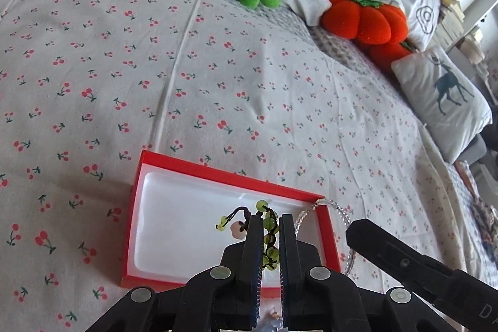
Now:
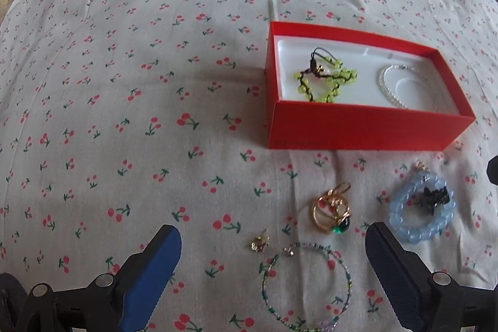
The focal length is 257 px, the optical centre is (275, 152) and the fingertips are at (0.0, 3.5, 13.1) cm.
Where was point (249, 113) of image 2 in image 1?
[105, 243]
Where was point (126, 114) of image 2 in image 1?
out of view
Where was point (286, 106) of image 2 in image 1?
[134, 281]
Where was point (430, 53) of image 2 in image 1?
[314, 198]
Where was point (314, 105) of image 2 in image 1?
[162, 283]
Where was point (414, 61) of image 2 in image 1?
[294, 206]
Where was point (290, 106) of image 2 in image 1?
[138, 281]
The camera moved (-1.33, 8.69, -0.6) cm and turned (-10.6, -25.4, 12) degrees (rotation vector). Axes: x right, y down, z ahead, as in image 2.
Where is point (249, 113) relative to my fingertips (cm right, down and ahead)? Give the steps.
Match in image 1: (105, 243)
Lens distortion: too large to triangulate
Depth by eye ~ 21.1 cm
Right of the camera = (x - centre x) * depth / focal length = (249 - 275) * 21.1 / 257 = -2.1 cm
Down from the camera = (y - centre y) * depth / focal length = (113 - 152) * 21.1 / 257 = -3.2 cm
From the fingertips = (right, down, depth) - fingertips = (-2.1, -3.2, 21.1) - (0.0, 3.5, 13.1) = (-2.1, -6.7, 8.0) cm
Is that point where the fingertips would close? no
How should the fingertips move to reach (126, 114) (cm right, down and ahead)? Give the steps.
Match in image 1: out of view, so can't triangulate
Depth by eye ~ 19.5 cm
Right of the camera ~ -12.9 cm
Down from the camera ~ -3.3 cm
From the fingertips = (right, down, depth) - fingertips = (-12.9, -3.3, 19.5) - (0.0, 3.5, 13.1) = (-12.9, -6.8, 6.4) cm
Is that point where the fingertips would close? no
